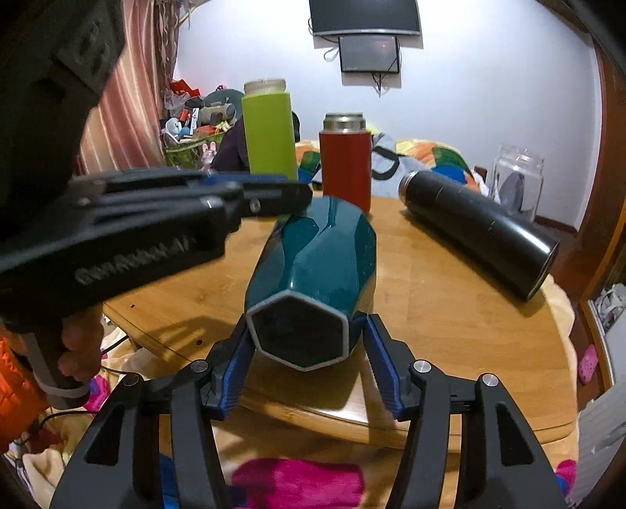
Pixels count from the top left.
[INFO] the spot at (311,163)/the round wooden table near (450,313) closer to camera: The round wooden table near (450,313).
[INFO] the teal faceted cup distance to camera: 9.7 centimeters.
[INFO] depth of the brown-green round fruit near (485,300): Brown-green round fruit not found.
